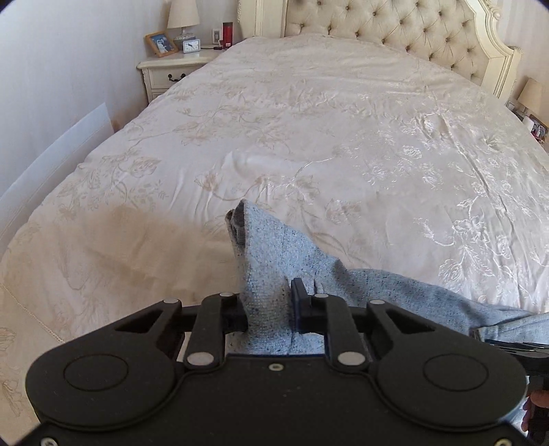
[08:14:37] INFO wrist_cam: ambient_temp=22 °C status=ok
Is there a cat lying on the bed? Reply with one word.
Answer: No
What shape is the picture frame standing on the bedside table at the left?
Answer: Rectangular
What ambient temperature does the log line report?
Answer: 22 °C
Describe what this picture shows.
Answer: A black gripper holds up part of a grey-blue cloth over a bed with a cream floral bedspread and a tufted headboard, with a white bedside table behind it on the left.
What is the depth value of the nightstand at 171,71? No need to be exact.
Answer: 125cm
